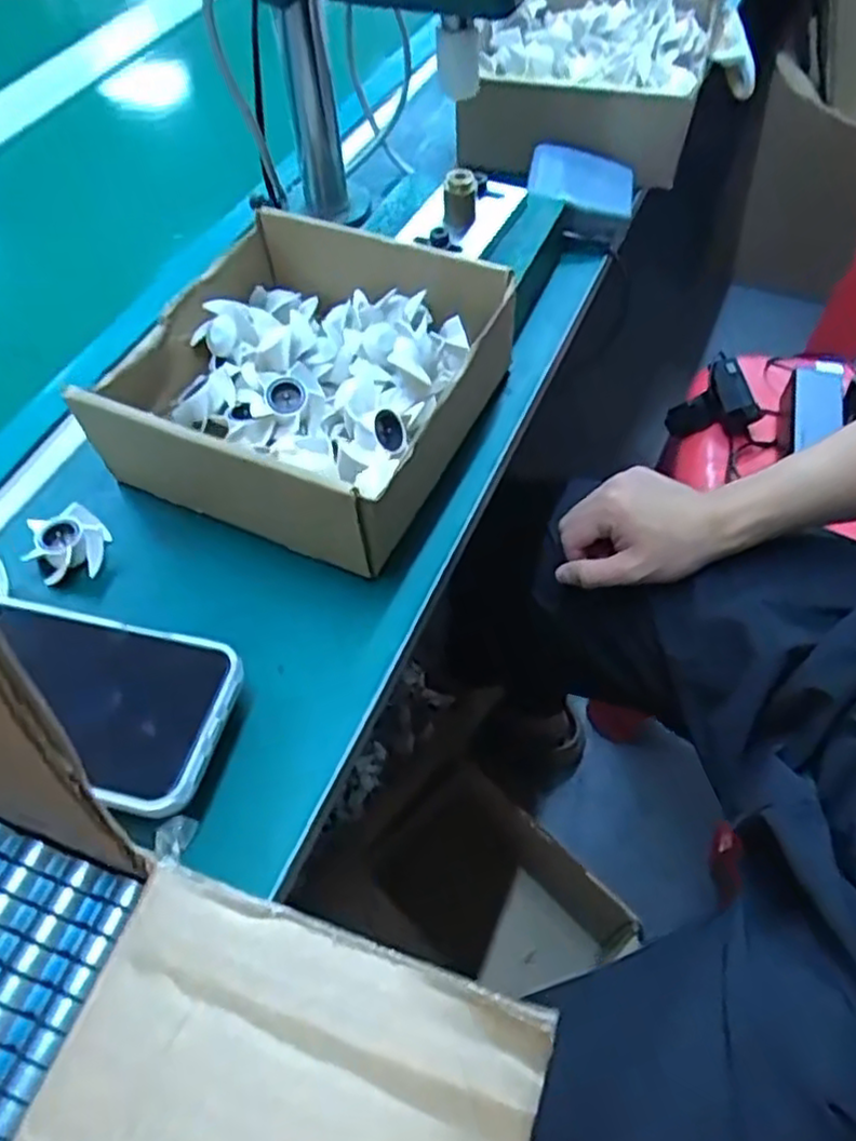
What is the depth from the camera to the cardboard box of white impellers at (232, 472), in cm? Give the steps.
Edge pixels: (64, 393), (408, 529)
Real span across the line of sight ≈ 22.6 cm
Span in pixels = √((408 - 64)² + (529 - 393)²) = 370 px
Focal length ≈ 750 px
Depth = focal length × real span / span in pixels = 750 × 22.6 / 370 = 45.8 cm
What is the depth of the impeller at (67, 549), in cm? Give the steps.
Edge pixels: (32, 541), (112, 541)
Real span across the line of sight ≈ 4.5 cm
Span in pixels = 112 - 32 = 80 px
Depth = focal length × real span / span in pixels = 750 × 4.5 / 80 = 42.2 cm
